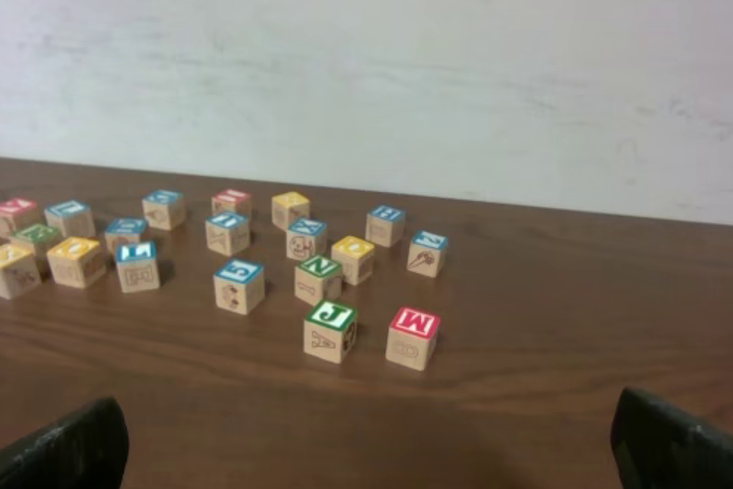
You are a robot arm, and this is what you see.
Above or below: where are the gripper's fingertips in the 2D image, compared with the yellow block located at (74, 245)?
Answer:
The gripper's fingertips appear below the yellow block located at (74, 245) in the 2D image.
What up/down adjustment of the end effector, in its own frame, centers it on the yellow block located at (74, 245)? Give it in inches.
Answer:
Shift 3.2 in down.
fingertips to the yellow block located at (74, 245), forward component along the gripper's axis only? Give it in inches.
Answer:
About 11.6 in.
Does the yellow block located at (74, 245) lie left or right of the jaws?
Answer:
Confirmed: left.
